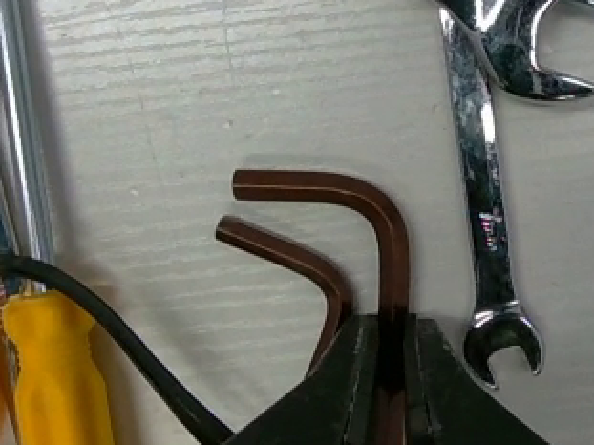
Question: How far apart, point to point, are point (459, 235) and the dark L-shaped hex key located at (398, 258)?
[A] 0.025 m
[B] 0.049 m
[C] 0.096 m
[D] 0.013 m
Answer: D

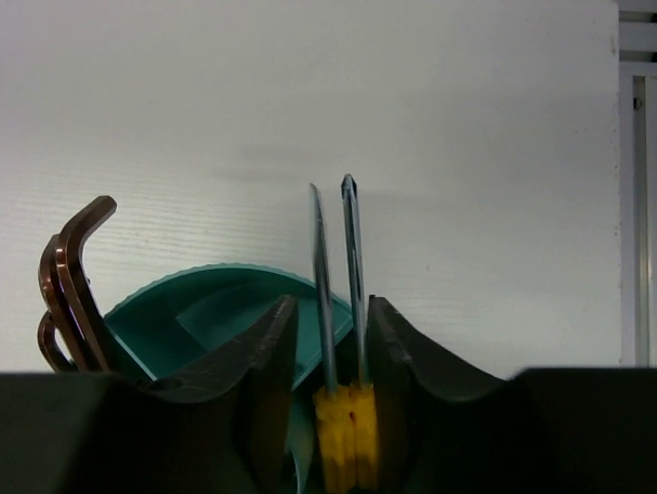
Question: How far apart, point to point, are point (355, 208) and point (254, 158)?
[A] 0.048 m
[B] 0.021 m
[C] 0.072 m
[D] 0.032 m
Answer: C

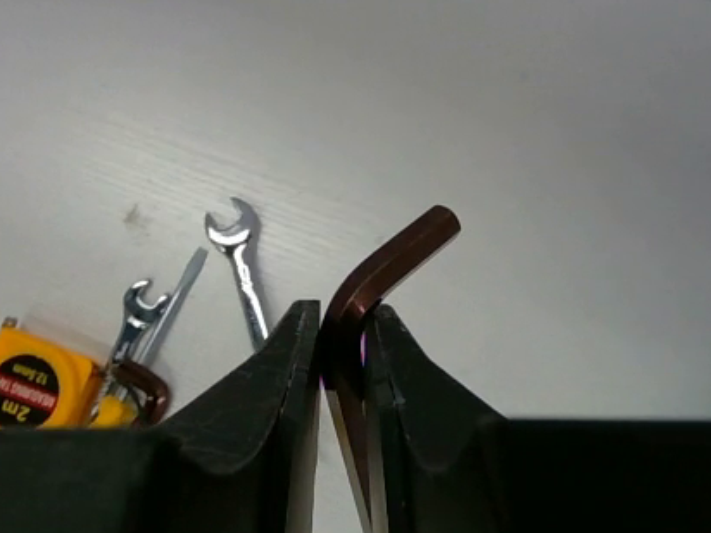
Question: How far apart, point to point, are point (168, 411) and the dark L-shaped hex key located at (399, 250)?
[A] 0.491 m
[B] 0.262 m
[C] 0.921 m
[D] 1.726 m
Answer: B

